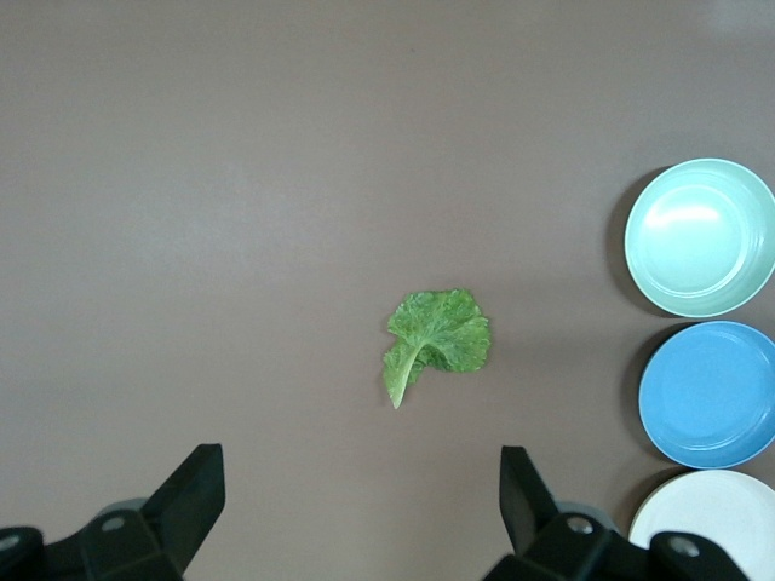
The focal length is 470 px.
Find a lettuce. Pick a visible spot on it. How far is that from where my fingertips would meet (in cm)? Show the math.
Where the fingertips would meet: pixel (361, 473), depth ≈ 16.4 cm
Lettuce: pixel (440, 327), depth ≈ 60.4 cm
Ahead = object depth - fingertip depth = 60.4 - 16.4 = 44.0 cm
Right of the fingertips ≈ 7.3 cm
Down from the fingertips ≈ -2.2 cm
Straight-line distance = √(ahead² + right² + down²) = √(44.0² + 7.3² + (-2.2)²) = 44.7 cm
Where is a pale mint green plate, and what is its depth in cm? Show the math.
Pixel: (700, 224)
Opposite edges: (699, 159), (699, 316)
Size in the image = 316 - 159 = 157 px
Actual size ≈ 19.8 cm
Distance = focal length · actual size / size in the image = 470 · 19.8 / 157 = 59.3 cm
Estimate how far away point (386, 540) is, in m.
0.653
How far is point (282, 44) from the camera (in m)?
0.583
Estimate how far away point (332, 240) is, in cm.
60.9
